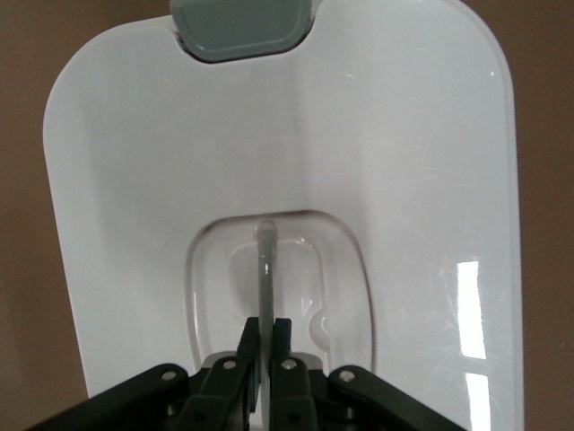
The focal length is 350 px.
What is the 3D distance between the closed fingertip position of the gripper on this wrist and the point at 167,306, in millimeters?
60

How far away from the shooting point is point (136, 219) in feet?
0.575

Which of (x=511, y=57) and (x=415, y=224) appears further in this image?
(x=511, y=57)

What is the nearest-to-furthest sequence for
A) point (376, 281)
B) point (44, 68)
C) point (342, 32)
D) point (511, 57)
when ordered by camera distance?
point (342, 32)
point (376, 281)
point (511, 57)
point (44, 68)

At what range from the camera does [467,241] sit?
6.48 inches

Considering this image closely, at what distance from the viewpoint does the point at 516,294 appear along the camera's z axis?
0.305 m

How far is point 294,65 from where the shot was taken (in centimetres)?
15.8

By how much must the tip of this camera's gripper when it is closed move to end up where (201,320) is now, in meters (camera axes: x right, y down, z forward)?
(-0.037, -0.008, 0.023)

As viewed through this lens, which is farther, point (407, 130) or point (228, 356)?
point (407, 130)

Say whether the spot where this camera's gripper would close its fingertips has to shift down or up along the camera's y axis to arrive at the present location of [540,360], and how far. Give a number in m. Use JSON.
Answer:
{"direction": "down", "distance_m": 0.070}

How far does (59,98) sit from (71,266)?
84 mm

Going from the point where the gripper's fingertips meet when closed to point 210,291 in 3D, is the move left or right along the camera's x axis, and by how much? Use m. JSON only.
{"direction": "left", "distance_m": 0.032}

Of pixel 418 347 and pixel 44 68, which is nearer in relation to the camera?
pixel 418 347

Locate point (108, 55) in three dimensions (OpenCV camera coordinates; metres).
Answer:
(-0.086, -0.078, 0.163)

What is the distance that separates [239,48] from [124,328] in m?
0.152

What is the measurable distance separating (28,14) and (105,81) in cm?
25.0

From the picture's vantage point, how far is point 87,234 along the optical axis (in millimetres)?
177

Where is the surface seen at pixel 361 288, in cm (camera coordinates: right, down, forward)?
(3.7, 3.6, 18.0)

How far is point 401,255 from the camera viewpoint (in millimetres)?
170

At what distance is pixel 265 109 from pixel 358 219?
69mm

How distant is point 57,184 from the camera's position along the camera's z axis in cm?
17.5

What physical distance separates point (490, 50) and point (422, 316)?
0.127m

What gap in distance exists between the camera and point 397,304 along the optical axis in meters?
0.175

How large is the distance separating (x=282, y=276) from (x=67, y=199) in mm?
117

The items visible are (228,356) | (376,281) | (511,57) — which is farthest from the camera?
(511,57)

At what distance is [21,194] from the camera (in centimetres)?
34.2

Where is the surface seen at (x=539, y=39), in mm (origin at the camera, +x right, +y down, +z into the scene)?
(210, -151, 290)
